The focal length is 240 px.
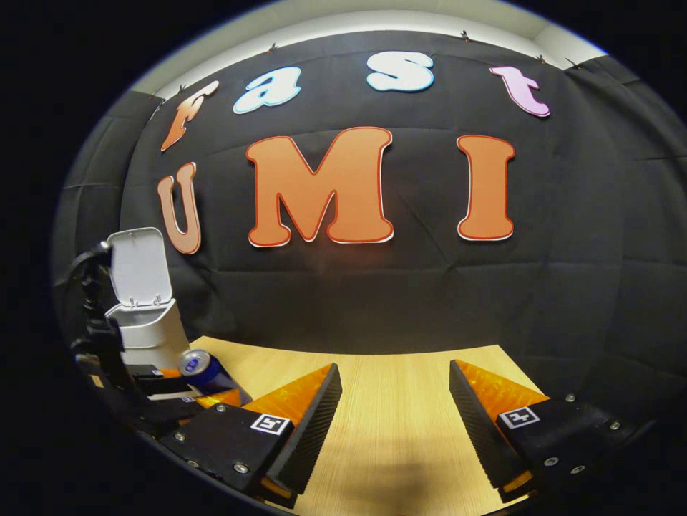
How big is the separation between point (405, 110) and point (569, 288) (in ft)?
2.618

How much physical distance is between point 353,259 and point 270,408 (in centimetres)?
47.7

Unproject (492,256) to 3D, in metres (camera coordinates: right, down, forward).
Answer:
(0.384, -0.006, 0.501)

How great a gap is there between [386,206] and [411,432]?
56.0cm

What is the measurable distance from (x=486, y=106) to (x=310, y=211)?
0.596 meters

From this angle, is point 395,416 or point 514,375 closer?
point 395,416

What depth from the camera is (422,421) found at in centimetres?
33.0

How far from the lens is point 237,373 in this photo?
1.721ft

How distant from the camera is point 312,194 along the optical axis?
525mm

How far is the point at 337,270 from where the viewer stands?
0.566 metres

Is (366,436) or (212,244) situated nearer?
(366,436)

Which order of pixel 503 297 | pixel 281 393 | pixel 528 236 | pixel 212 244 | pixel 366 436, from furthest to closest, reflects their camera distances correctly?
pixel 212 244 > pixel 503 297 > pixel 528 236 > pixel 366 436 > pixel 281 393

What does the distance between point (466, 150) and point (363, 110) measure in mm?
286

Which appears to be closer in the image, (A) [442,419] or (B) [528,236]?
(A) [442,419]

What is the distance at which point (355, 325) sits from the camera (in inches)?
23.64

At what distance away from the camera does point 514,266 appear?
49.7cm

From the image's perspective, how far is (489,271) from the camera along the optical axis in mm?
512

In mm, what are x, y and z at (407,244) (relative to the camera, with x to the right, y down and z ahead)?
(151, -38, 527)

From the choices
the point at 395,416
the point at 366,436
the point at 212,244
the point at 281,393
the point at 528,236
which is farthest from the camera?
the point at 212,244

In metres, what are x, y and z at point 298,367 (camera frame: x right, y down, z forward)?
(-0.140, 0.344, 0.573)

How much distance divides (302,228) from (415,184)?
0.968ft

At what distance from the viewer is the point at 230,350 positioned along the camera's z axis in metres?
0.643

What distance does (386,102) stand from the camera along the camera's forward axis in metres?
0.457
